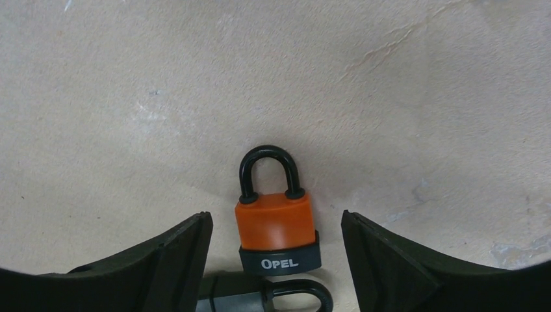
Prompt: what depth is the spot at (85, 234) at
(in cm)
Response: Estimated at 19.0 cm.

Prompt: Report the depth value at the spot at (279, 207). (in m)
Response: 0.152 m.

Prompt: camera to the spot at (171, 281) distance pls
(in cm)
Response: 9.0 cm from the camera.

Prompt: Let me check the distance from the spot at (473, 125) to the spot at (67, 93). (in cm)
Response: They're about 21.7 cm apart.

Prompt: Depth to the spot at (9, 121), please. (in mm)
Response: It's roughly 163 mm from the lens.

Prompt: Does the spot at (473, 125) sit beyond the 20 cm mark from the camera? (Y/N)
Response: N.

